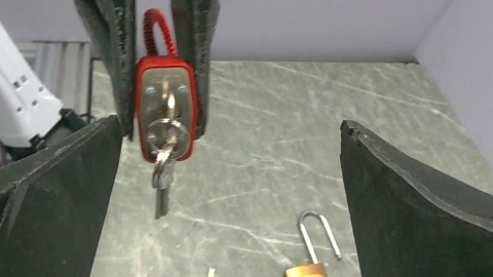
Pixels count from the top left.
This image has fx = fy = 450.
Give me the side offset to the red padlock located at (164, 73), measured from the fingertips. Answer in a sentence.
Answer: The lateral offset of the red padlock located at (164, 73) from the gripper fingertips is 2.0 cm to the left.
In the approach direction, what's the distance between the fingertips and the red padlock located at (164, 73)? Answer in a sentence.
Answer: Ignoring sideways offset, the red padlock located at (164, 73) is ahead of the fingertips along the tool axis by 1.1 cm.
